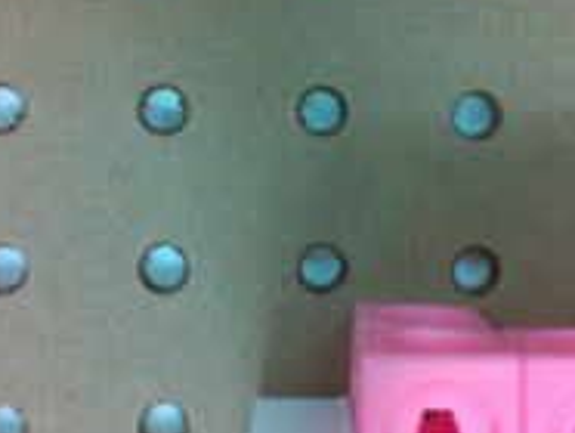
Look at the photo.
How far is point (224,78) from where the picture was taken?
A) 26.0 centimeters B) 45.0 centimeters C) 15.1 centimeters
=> C
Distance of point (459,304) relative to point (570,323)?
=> 1.9 centimeters.
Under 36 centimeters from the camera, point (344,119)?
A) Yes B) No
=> A
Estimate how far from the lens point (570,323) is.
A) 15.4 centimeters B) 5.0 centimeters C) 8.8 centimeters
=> A
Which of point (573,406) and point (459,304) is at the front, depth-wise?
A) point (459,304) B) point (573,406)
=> B
